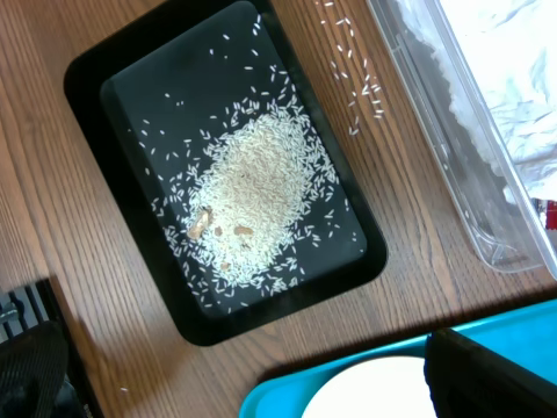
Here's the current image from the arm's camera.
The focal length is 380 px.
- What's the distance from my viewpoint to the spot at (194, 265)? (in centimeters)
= 34.9
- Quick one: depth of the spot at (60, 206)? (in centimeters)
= 35.8
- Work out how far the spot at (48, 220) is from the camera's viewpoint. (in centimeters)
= 36.0
